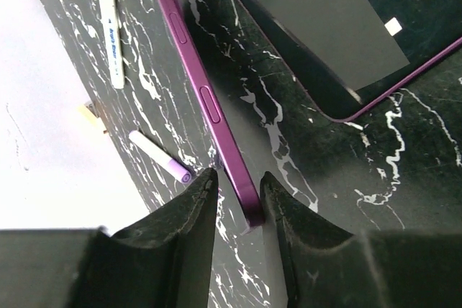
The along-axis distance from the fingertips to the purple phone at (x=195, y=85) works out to 0.024 meters.
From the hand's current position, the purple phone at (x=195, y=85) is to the left.
